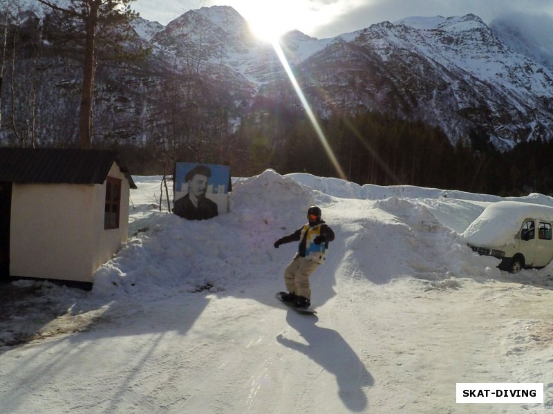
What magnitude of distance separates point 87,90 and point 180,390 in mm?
11931

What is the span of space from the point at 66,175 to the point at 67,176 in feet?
0.14

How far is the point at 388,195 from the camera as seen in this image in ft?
85.5

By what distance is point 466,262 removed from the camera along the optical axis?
10.8 m

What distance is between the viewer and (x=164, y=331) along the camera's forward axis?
5.83m

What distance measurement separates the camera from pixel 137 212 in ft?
44.9

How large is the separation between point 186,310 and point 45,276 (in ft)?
11.3

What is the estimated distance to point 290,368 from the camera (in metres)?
4.70

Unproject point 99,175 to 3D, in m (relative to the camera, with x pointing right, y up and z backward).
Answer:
(-3.58, 0.63, -8.20)

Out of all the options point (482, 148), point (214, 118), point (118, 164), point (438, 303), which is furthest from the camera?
point (482, 148)

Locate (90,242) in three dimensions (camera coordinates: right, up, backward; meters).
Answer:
(-3.75, -0.72, -8.17)

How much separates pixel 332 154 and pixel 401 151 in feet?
33.0

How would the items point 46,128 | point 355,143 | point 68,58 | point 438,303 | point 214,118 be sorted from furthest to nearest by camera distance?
point 355,143, point 46,128, point 214,118, point 68,58, point 438,303

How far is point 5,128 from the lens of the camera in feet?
68.8

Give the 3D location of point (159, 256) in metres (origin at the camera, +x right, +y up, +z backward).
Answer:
(-2.86, -1.21, -9.90)

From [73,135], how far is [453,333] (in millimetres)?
28567

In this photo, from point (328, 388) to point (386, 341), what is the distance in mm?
1653

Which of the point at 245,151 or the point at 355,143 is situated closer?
the point at 245,151

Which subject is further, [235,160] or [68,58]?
[235,160]

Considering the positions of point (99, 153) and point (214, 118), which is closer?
point (99, 153)

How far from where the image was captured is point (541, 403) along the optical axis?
354cm

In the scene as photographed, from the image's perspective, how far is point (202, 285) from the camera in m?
9.01

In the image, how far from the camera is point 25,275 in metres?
8.31
